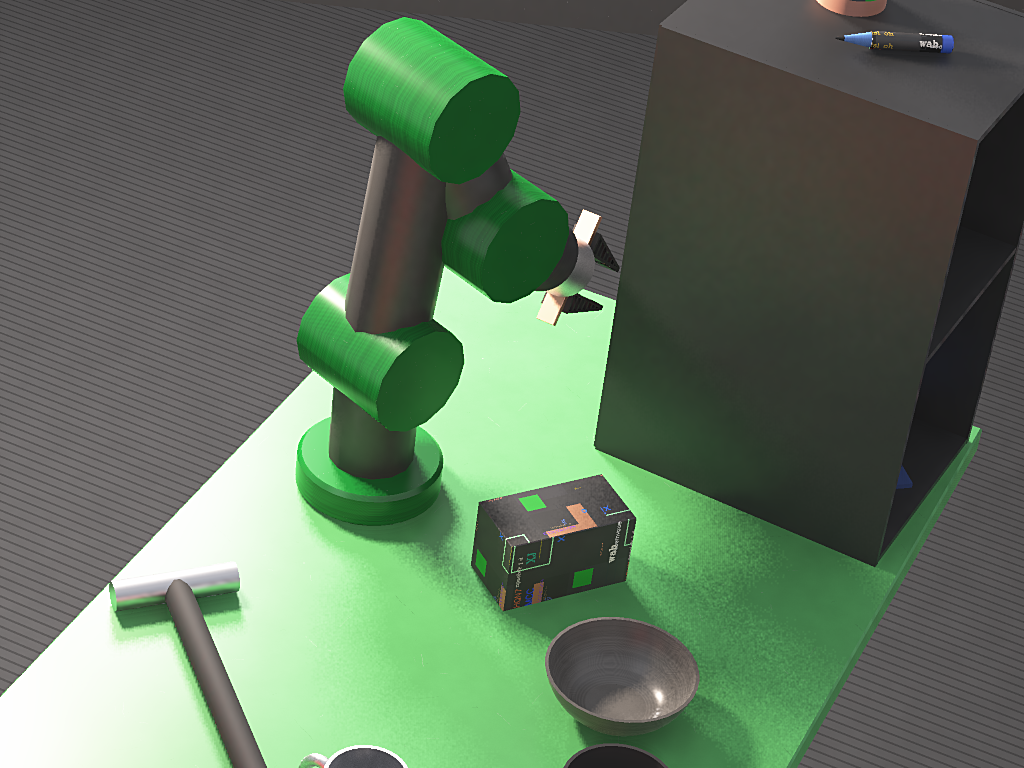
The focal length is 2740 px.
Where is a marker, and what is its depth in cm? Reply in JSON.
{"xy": [902, 41], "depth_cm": 235.4}
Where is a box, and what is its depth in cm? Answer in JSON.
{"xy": [552, 542], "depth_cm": 239.5}
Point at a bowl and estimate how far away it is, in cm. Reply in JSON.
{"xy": [621, 675], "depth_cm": 236.0}
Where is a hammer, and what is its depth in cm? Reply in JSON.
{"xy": [198, 643], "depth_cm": 230.7}
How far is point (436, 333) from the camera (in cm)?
240.6
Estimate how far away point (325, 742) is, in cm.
226.3
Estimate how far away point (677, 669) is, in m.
2.340
